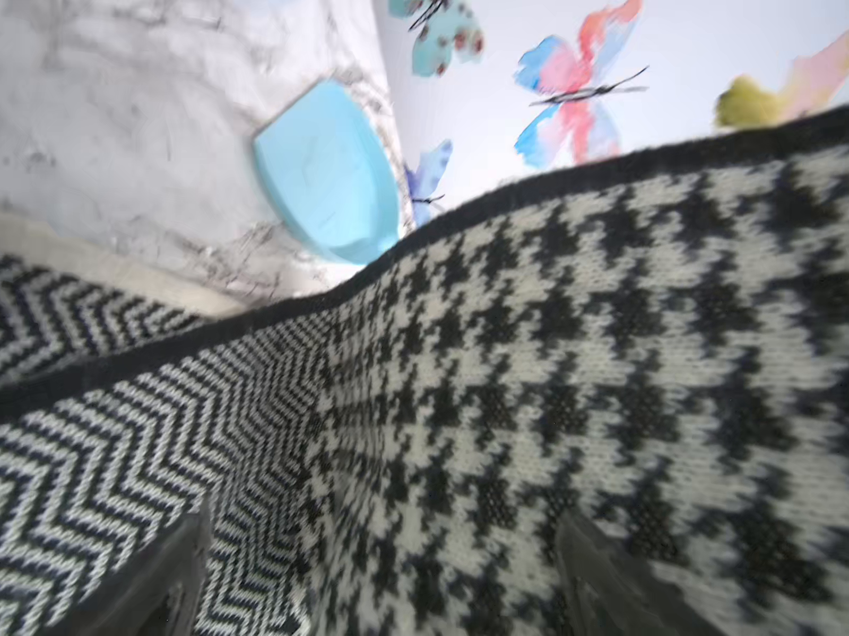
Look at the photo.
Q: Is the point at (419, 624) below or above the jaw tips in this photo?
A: below
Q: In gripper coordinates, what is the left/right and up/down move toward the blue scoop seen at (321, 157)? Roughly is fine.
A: 2in left, then 3in up
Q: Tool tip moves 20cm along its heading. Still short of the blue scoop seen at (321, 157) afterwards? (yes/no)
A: yes
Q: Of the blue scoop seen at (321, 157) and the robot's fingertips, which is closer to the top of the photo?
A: the blue scoop seen at (321, 157)
